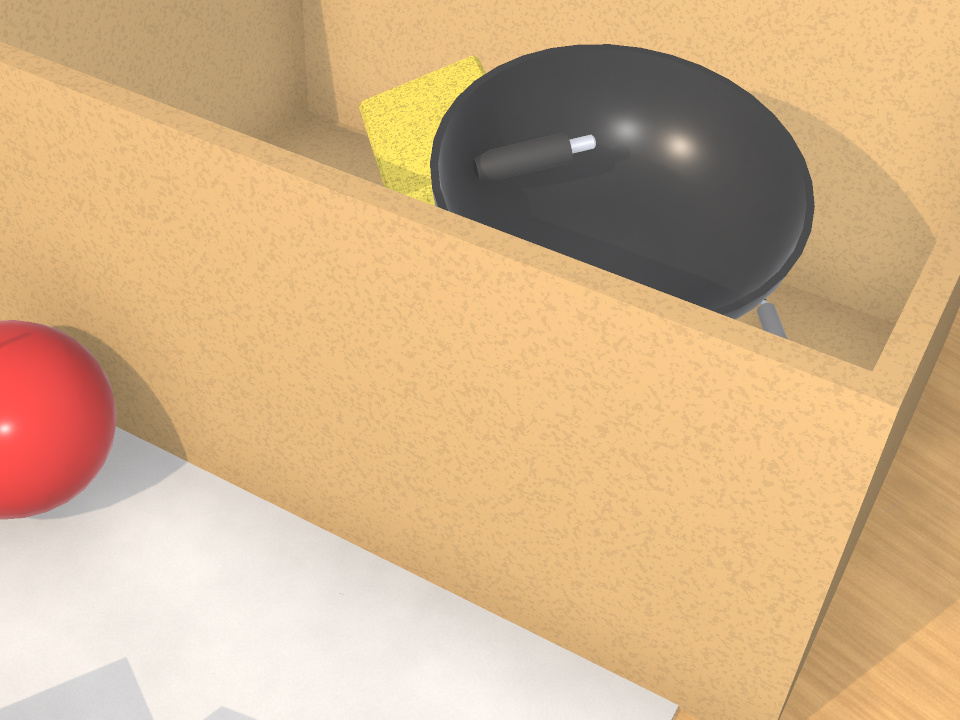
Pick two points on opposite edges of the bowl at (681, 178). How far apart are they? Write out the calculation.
Actual size ~ 13.8 cm
Edges: (460, 95), (811, 227)
Size in the image = sqrt((811 - 460)**2 + (227 - 95)**2) = 375 px
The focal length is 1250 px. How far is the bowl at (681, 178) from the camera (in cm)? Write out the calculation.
Depth = focal length * actual size / size in the image = 1250 * 13.8 / 375 = 46.0 cm
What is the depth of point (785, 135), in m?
0.47
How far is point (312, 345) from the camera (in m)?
0.43
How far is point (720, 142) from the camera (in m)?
0.50
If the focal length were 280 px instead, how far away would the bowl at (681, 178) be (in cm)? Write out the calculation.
Depth = focal length * actual size / size in the image = 280 * 13.8 / 375 = 10.3 cm
